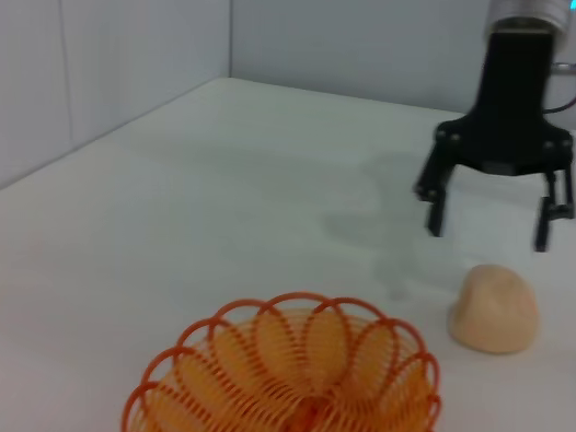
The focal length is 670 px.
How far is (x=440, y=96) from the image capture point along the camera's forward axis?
3.031 ft

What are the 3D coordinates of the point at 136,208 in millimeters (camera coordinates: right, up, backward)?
(-133, 7, -585)

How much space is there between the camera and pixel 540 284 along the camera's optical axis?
525mm

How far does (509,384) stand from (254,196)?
0.984 feet

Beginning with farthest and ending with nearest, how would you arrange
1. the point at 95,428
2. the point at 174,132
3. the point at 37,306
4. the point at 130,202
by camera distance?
the point at 174,132 > the point at 130,202 > the point at 37,306 > the point at 95,428

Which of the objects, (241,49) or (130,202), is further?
(241,49)

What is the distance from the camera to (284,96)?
931mm

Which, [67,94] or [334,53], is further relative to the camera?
[334,53]

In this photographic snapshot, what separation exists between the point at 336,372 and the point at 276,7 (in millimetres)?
676

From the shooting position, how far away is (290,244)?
549mm

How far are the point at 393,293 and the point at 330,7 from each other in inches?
21.51

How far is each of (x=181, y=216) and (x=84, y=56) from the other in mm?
212

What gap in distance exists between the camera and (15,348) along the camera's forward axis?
40.5 centimetres

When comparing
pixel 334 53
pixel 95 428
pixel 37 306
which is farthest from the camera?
pixel 334 53

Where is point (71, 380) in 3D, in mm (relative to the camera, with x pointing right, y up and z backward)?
(-124, -95, -383)

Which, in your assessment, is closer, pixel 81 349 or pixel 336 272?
pixel 81 349

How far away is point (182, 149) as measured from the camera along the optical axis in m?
0.72

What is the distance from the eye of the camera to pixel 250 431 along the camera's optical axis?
13.59 inches

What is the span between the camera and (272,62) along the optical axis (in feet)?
3.21

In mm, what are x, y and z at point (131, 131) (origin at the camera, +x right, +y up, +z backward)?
(-176, 95, -757)

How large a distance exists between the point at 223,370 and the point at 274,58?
0.68 metres

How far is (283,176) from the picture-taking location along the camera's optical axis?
675 mm

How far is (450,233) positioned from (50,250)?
334 millimetres
